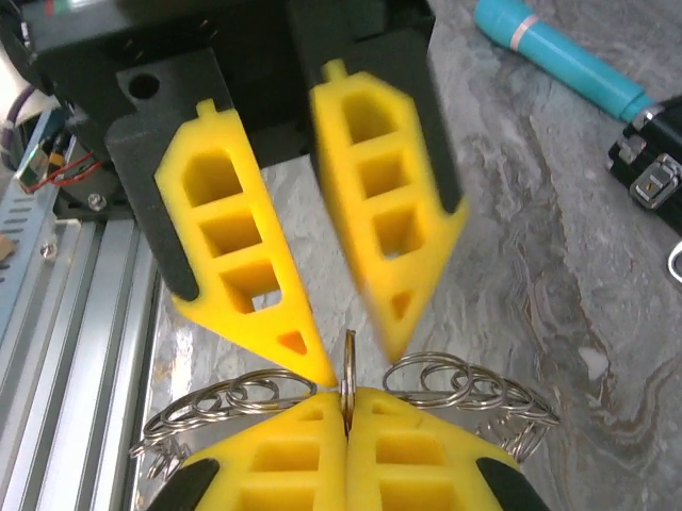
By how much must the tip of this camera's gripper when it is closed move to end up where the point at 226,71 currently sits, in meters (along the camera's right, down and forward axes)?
(-0.029, -0.080, 0.006)

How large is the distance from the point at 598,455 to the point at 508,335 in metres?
0.084

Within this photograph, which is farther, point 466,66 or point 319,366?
point 466,66

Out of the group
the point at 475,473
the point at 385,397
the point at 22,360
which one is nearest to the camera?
the point at 475,473

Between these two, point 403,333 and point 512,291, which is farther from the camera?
point 512,291

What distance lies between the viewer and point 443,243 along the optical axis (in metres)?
0.091

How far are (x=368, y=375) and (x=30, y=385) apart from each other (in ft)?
0.702

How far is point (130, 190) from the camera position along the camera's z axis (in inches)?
3.25

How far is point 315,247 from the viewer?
0.321m

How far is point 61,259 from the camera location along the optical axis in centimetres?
31.1

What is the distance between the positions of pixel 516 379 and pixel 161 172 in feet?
0.843

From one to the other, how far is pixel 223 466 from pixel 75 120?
8.9 centimetres

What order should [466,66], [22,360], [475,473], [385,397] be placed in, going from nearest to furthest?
1. [475,473]
2. [385,397]
3. [22,360]
4. [466,66]

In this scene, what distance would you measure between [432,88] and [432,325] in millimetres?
221

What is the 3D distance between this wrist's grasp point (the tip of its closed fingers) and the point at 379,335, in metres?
0.019

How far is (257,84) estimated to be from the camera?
0.352ft

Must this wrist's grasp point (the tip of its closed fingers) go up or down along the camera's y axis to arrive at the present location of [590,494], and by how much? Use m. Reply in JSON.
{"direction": "down", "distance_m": 0.100}

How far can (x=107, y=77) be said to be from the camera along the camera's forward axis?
8.8 centimetres

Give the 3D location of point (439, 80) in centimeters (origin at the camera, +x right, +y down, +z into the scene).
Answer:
(10.3, -18.7, 44.0)

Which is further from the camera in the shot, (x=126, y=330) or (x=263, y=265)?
(x=126, y=330)

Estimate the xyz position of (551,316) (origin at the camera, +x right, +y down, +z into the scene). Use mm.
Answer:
(148, 43, 294)

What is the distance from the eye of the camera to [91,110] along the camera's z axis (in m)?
0.094

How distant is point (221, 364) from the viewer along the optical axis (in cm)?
27.0

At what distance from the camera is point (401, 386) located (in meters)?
0.266

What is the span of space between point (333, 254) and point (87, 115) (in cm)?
23.0

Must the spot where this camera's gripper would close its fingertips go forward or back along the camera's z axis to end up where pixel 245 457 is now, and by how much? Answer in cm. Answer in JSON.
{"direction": "back", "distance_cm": 2.8}

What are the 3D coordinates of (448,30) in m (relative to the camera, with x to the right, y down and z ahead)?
(0.126, -0.270, 0.493)
